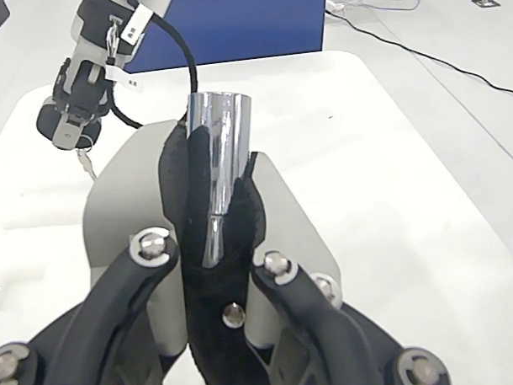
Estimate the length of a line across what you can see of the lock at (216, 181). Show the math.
Actual span ≈ 5.2 cm
Edge pixels: (213, 265), (220, 92)
Apparent span = √((220 - 213)² + (265 - 92)²) = 173 px
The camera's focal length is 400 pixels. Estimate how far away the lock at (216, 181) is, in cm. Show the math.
Depth = focal length · actual span / apparent span = 400 · 5.2 / 173 = 12.0 cm
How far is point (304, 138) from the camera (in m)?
0.541
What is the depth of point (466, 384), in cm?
29.0
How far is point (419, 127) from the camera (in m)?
1.521
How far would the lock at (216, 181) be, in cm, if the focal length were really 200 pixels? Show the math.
Depth = focal length · actual span / apparent span = 200 · 5.2 / 173 = 6.0 cm
